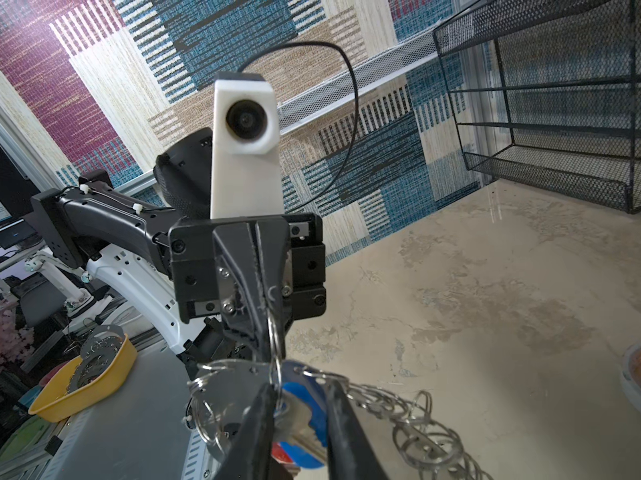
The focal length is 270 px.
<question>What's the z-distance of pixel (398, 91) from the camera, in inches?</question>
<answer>26.9</answer>
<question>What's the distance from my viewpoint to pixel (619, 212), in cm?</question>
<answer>50.7</answer>
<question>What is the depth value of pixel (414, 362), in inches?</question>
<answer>16.9</answer>
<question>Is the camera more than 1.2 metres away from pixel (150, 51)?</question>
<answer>Nope.</answer>
